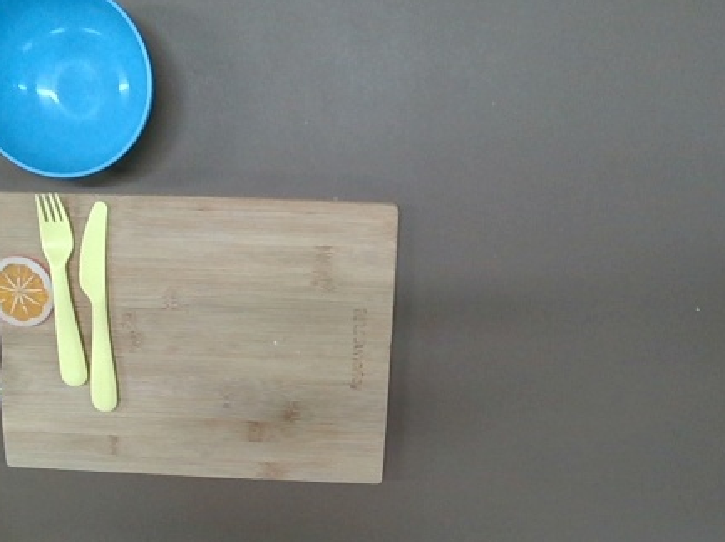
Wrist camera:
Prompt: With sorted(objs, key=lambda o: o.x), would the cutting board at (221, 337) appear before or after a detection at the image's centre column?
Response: Before

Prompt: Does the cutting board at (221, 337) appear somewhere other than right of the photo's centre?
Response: Yes

